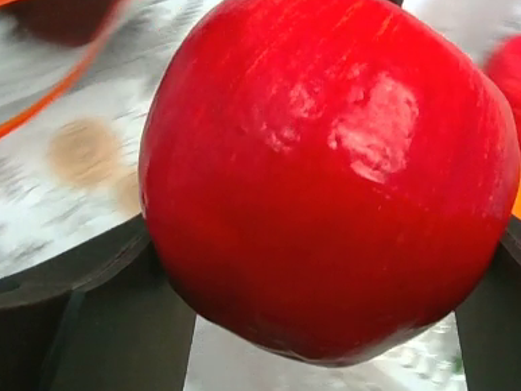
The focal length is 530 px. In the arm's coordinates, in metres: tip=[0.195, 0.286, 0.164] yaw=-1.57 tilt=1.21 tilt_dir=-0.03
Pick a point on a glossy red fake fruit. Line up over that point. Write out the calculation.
Glossy red fake fruit: at (330, 161)
Where the gripper would land: (328, 191)
Gap right in the image ~ -0.004 m
Gap up in the image ~ -0.009 m, ignoring height (the point only appears above the landing spot because of the viewpoint)
Image right, in the arm's axes = (cos(yaw), sin(yaw)) = (cos(-1.57), sin(-1.57)) = (0.001, -1.000)
Image up, in the arm's axes = (-sin(yaw), cos(yaw)) = (1.000, 0.001)
Move = gap right * image right + gap up * image up = -0.004 * (0.001, -1.000) + (-0.009) * (1.000, 0.001) = (-0.009, 0.004) m
Target = tip + move = (0.195, 0.286) + (-0.009, 0.004) = (0.186, 0.290) m
Length of the move = sqrt((-0.009)**2 + 0.004**2) = 0.010 m
Lined up already (within 0.02 m)? 0.010 < 0.02, so yes
